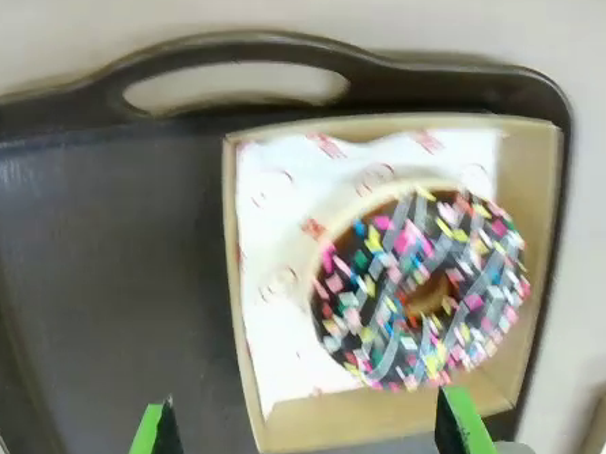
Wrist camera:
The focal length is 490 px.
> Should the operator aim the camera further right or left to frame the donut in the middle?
right
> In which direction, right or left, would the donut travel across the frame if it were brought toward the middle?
left
